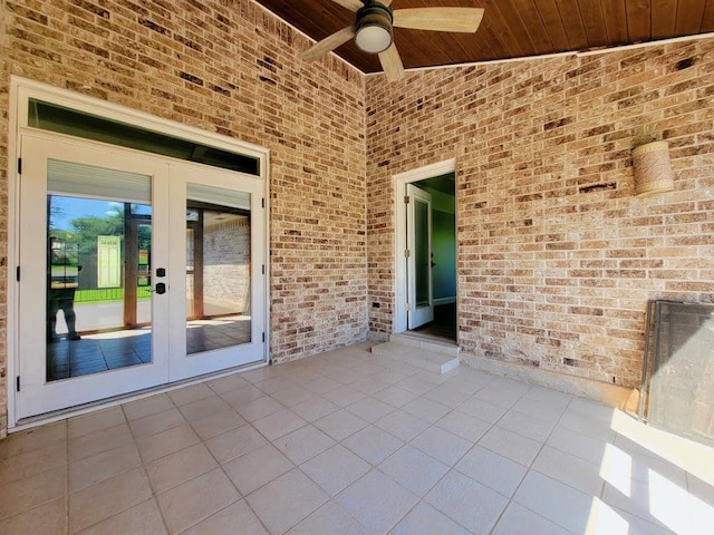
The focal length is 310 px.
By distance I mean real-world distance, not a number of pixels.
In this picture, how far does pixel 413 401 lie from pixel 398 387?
32cm

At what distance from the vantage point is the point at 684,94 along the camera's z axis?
94.2 inches

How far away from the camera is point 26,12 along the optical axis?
7.40 feet

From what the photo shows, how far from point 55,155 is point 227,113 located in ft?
4.92

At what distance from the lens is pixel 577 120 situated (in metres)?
2.84

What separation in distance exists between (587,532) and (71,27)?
15.2 ft

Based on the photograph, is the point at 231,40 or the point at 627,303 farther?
the point at 231,40

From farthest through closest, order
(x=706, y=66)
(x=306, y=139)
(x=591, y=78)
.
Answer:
(x=306, y=139) → (x=591, y=78) → (x=706, y=66)

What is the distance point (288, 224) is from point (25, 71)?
7.81 feet

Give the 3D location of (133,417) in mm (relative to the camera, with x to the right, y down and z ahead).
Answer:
(-1784, 1197, 2457)

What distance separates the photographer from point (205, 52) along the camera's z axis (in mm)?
3090

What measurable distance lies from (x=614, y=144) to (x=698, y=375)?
1.91 meters

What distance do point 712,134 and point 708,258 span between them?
0.92 metres

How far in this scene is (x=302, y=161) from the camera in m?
3.92

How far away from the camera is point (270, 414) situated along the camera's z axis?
2.51m

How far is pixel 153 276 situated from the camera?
2.90m

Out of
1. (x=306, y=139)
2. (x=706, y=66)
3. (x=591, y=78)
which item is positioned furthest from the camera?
(x=306, y=139)

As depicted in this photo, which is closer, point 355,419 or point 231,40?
point 355,419

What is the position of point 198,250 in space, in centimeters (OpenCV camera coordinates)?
(-164, -18, 319)

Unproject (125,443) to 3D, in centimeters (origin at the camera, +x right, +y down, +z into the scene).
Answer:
(-160, 121, 213)

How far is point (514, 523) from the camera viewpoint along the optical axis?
147 centimetres

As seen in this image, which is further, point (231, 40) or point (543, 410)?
point (231, 40)

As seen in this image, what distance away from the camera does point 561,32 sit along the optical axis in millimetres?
2715
